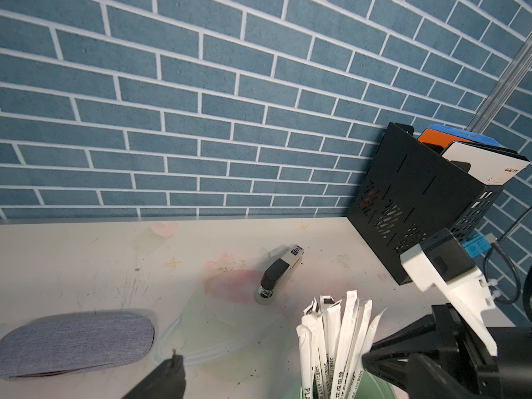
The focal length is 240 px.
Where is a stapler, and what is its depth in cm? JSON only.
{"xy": [280, 269], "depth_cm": 43.6}
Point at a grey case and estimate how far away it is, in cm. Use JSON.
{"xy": [73, 344], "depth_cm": 29.5}
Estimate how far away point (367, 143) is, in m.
0.606
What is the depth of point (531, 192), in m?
0.600
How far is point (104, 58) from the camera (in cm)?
34.5
